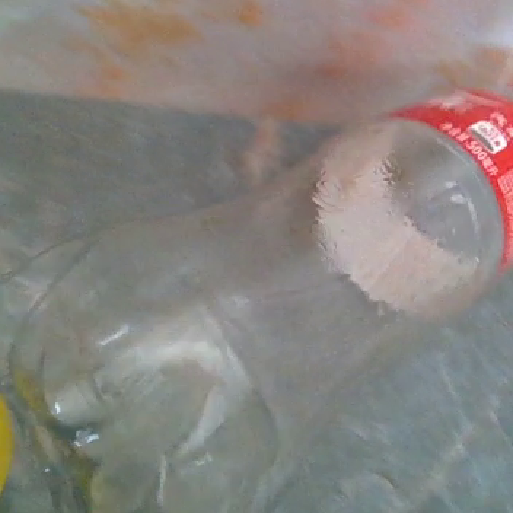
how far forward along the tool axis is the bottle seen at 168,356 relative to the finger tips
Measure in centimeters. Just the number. 3.9
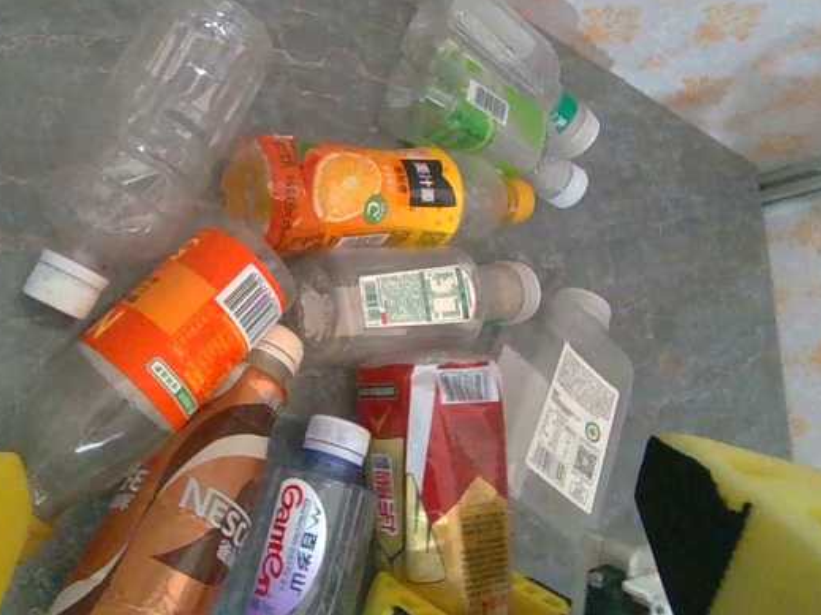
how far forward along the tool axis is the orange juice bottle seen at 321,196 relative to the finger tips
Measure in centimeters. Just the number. 22.0
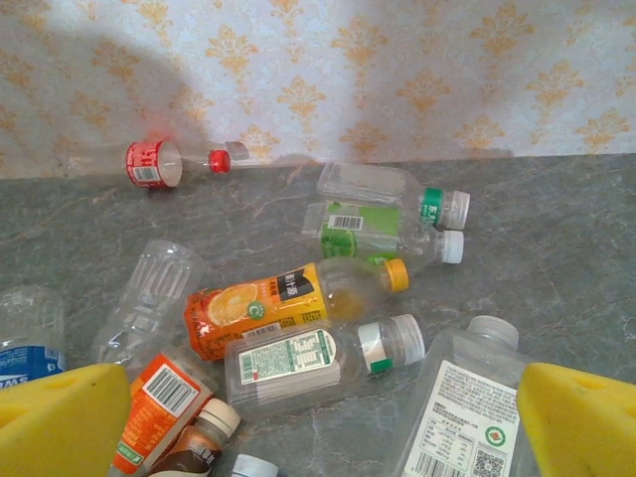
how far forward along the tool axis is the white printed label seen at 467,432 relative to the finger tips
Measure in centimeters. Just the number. 10.9
